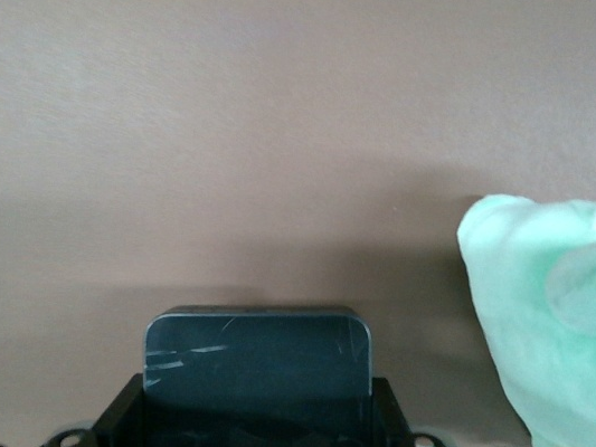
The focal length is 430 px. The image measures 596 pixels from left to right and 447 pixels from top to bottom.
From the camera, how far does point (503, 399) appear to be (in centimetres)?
21.8

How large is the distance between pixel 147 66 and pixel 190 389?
0.451 ft

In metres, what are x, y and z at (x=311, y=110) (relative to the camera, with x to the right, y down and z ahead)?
(0.006, -0.051, 0.197)

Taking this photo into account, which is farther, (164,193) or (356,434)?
(164,193)

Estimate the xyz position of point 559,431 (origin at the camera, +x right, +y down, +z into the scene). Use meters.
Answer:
(0.099, 0.079, 0.161)

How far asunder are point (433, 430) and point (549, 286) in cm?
11.9

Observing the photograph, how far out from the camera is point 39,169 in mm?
190

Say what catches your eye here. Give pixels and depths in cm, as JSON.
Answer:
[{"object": "phone", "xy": [256, 398], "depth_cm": 13.3}]

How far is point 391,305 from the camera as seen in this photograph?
20.9 centimetres

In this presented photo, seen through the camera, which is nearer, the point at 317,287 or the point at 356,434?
the point at 356,434

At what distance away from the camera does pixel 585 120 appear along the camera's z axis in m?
0.21

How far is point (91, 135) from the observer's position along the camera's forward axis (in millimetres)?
191

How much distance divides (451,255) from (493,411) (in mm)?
86

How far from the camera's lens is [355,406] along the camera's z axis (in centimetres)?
13.4

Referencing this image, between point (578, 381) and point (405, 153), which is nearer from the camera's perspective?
point (578, 381)

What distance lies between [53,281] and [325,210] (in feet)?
0.42

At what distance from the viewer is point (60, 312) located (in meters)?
0.20

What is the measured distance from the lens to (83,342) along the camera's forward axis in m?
0.20
